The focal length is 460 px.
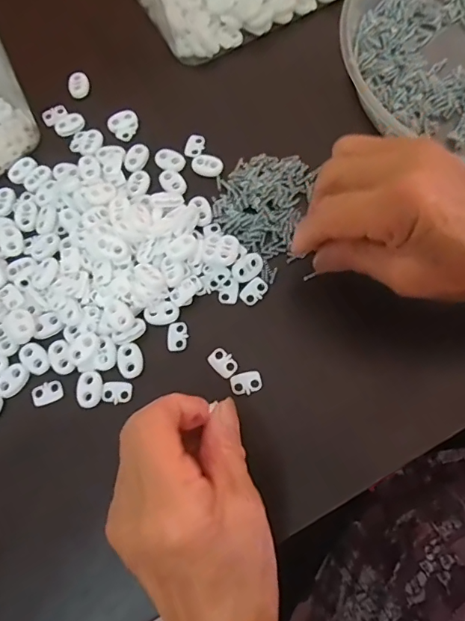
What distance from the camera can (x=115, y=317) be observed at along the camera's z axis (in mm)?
288

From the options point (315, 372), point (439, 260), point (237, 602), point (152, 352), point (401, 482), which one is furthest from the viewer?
point (401, 482)

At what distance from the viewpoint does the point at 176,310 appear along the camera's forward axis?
299 mm

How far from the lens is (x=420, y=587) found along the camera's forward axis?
28.3cm

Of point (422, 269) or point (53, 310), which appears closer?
point (422, 269)

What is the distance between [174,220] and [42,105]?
0.518ft

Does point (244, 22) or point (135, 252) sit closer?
point (135, 252)

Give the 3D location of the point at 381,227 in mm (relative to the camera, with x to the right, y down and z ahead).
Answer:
(68, -38, 212)

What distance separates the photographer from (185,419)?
8.80 inches

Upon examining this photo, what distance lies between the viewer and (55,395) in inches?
11.34

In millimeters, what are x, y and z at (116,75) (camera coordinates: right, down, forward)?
(-95, -192, 377)

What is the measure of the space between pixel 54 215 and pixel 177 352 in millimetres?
135

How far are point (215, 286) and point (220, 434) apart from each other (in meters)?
0.109

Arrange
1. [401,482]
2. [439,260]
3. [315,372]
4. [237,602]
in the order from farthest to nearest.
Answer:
1. [401,482]
2. [315,372]
3. [439,260]
4. [237,602]

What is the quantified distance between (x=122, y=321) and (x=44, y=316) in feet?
0.185

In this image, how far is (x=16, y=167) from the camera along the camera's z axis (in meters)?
0.343

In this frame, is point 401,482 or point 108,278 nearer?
point 108,278

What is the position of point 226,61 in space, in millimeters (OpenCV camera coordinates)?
(-5, -204, 379)

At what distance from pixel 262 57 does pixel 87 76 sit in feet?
0.471

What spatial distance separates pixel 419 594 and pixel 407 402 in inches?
5.19

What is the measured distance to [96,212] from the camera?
31.4 centimetres

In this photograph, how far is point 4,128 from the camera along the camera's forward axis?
34.6 centimetres

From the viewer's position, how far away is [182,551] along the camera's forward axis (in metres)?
0.179
